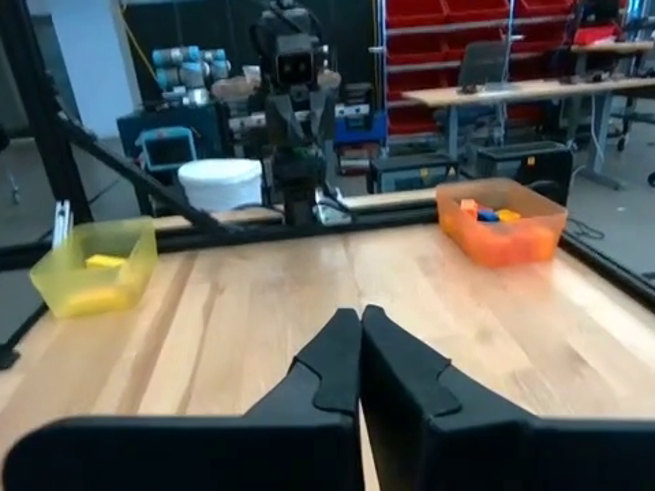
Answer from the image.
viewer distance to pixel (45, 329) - 0.539 metres
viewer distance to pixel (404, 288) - 0.568 metres
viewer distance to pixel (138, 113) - 2.495 metres
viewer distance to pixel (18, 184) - 3.945 metres
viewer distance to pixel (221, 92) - 2.560 metres
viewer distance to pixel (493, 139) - 3.674 metres
